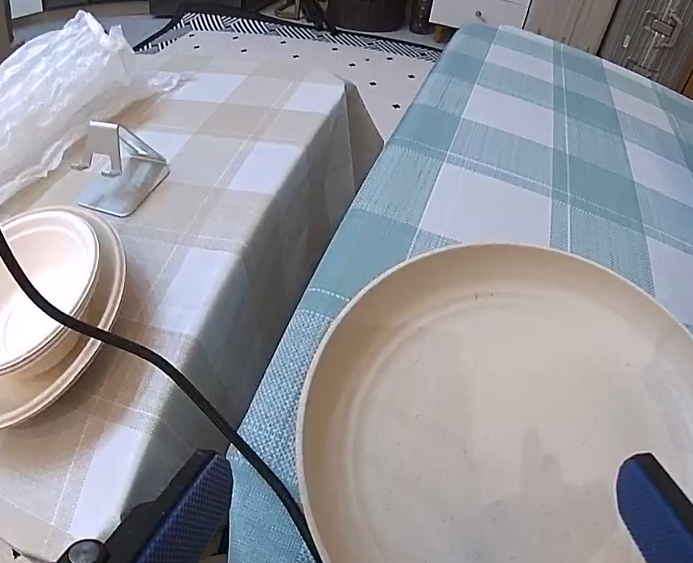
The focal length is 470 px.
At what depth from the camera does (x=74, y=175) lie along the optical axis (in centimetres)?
42.7

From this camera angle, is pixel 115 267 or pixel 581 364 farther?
pixel 115 267

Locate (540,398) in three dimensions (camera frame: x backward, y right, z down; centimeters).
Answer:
(-18.7, 8.4, 5.1)

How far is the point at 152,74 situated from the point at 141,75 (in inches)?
0.63

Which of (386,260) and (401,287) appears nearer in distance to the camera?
(401,287)

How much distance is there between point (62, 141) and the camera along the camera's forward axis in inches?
17.16

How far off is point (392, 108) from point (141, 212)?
1091mm

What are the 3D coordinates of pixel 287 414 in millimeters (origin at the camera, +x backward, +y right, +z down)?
(-189, -25, 55)

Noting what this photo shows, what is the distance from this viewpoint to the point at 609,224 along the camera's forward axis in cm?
28.8

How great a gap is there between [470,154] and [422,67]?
1430 mm

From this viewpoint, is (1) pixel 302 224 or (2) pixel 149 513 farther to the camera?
(1) pixel 302 224

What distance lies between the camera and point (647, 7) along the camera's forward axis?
1273 mm

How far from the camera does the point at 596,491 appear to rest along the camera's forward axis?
158 millimetres

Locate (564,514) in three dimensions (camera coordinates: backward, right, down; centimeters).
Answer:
(-15.3, 8.4, 9.3)

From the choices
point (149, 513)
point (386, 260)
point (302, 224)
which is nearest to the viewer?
point (149, 513)

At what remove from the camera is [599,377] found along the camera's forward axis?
0.193 m

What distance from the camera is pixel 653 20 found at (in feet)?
4.265

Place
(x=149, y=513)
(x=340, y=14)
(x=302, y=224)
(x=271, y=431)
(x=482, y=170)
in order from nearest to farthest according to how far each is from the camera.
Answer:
(x=149, y=513), (x=271, y=431), (x=482, y=170), (x=302, y=224), (x=340, y=14)

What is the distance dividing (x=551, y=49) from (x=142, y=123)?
0.537 metres

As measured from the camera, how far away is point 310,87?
22.61 inches

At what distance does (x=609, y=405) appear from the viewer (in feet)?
0.604

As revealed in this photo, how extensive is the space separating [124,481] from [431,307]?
0.213 m

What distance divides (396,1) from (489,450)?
2000 millimetres
